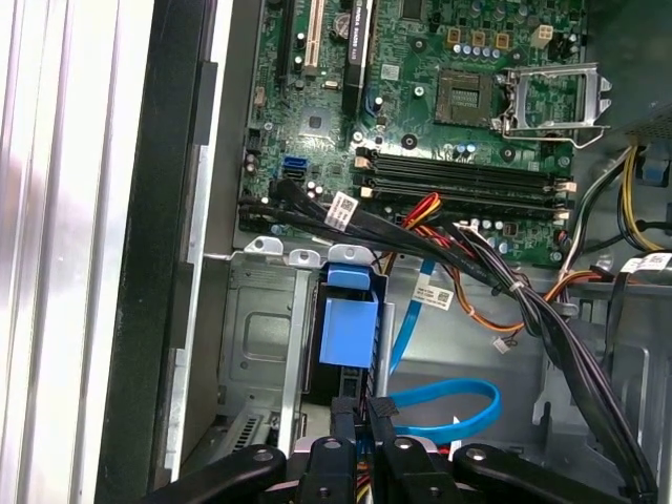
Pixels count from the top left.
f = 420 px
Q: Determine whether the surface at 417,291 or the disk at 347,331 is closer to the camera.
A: disk at 347,331
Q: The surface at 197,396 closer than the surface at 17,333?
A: yes
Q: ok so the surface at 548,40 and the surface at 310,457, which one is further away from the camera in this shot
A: surface at 548,40
